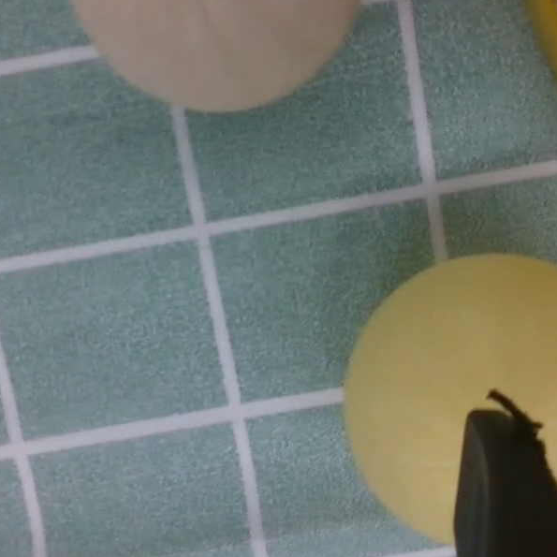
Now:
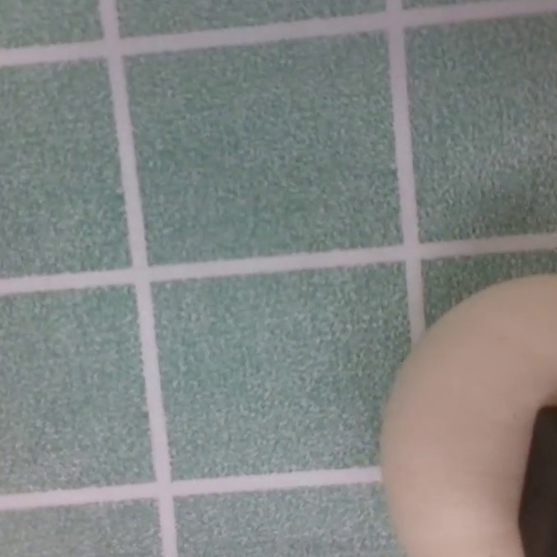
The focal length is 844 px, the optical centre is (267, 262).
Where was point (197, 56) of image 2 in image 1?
out of view
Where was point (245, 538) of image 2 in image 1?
[13, 122]
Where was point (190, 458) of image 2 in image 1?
out of view
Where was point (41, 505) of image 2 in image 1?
out of view
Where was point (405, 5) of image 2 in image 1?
out of view
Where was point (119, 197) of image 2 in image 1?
out of view
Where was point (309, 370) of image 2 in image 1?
out of view
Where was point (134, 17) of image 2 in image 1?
out of view
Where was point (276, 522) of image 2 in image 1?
[38, 104]
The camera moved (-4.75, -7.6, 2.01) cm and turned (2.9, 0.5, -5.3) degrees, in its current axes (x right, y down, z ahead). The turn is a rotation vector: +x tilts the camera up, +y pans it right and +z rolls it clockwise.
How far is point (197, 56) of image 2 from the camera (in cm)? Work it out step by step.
Match in image 1: out of view, so can't triangulate
Estimated depth ≈ 14.7 cm
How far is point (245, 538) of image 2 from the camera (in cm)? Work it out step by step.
Match in image 1: (13, 122)
Lens distortion: small
Without the rotation = (13, 122) rotated by (-2.9, -0.5, 5.3) degrees = (19, 142)
Disparity in y = 142 - 538 = -396 px
Pixels from centre = 142 - 262 = -120 px
Depth = (focal length · move down - pixels from centre · move ahead) / disparity = (844 · (-7.6) - (-120) · 2.01) / (-396) = (-6414.4 - (-241.2)) / (-396) = -6173.2 / (-396) = 15.6 cm
